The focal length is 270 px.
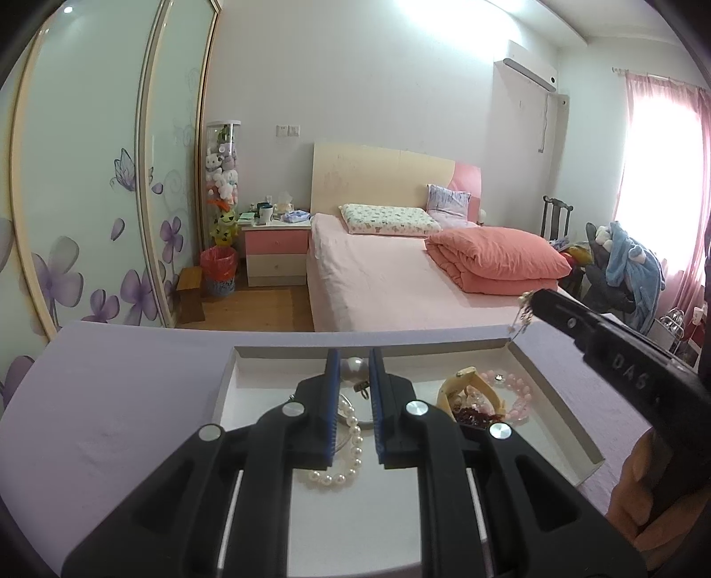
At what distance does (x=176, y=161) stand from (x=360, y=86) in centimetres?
144.4

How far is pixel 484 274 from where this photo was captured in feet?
3.614

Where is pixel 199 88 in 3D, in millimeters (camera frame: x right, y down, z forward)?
(-1129, -1472, 1338)

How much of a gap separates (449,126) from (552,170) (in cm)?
150.6

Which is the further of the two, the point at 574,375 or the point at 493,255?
the point at 493,255

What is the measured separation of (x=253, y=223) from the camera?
67.80 inches

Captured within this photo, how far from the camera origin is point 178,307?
1461 millimetres

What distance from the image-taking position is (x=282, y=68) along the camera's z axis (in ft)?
4.890

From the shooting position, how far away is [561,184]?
7.336 feet

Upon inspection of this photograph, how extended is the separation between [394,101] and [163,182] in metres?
1.768

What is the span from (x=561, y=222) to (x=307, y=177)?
2.532m

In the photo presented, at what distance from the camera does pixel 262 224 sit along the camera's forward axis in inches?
68.49

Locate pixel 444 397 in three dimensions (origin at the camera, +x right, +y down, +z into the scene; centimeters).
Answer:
(8.3, 9.9, 23.0)

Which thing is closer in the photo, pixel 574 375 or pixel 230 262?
pixel 574 375

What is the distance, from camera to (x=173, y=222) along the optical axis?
1.382m

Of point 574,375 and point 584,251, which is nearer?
point 574,375

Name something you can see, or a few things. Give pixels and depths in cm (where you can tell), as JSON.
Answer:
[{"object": "white pearl ball", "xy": [354, 365]}, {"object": "lavender tabletop", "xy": [111, 400]}, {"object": "wooden floor", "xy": [257, 307], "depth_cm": 168.5}, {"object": "cream watch", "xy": [462, 387], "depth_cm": 24.2}, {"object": "thin silver chain", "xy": [522, 313]}, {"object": "pearl bracelet", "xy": [353, 444]}]

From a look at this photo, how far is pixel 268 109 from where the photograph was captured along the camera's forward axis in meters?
1.633
